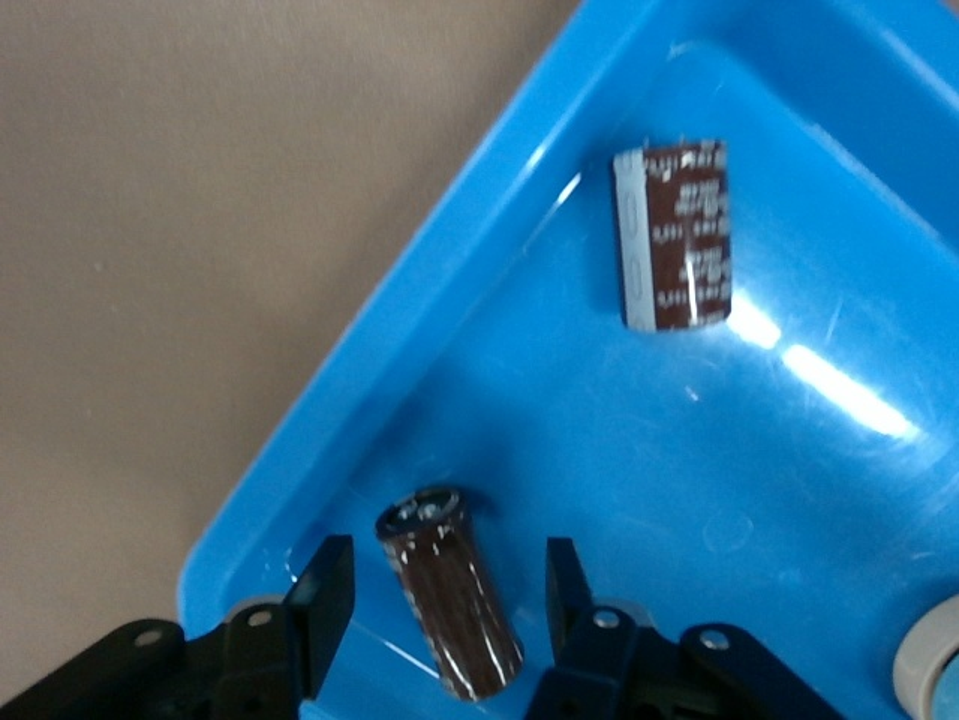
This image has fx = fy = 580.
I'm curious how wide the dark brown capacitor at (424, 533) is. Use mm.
24 mm
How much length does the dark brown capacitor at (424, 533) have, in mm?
Around 63 mm long.
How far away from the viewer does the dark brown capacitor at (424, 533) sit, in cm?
It's roughly 16.4 cm from the lens.
